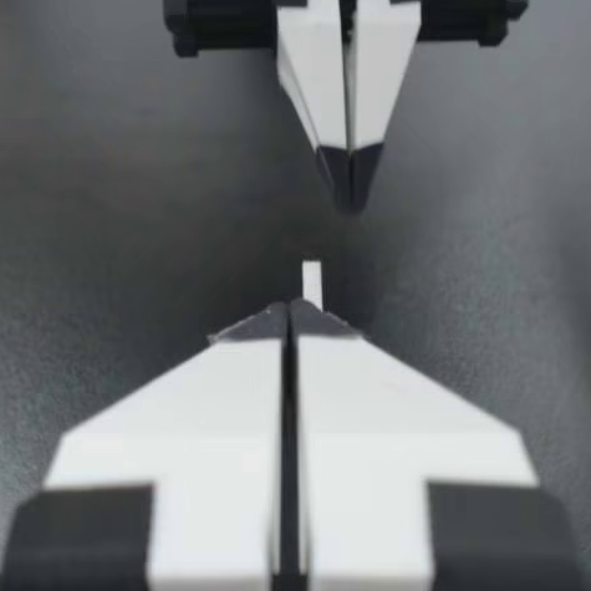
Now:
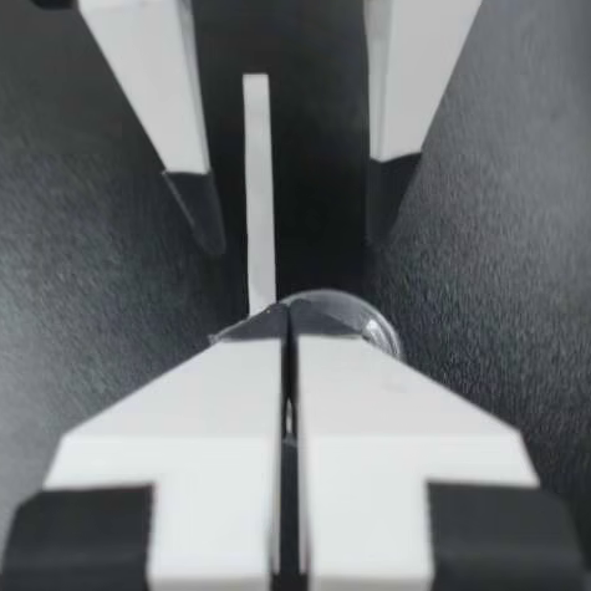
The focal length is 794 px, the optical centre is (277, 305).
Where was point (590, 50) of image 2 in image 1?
[561, 239]
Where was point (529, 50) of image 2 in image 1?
[516, 237]
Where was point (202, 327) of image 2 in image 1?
hidden
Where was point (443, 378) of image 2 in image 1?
hidden
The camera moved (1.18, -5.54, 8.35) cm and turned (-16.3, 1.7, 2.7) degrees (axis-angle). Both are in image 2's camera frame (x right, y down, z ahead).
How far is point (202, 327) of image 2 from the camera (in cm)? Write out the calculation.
In image 1: hidden, so can't triangulate
Depth by eye ≈ 25.1 cm
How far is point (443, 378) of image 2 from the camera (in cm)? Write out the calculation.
In image 1: hidden, so can't triangulate
Depth by eye ≈ 24.2 cm
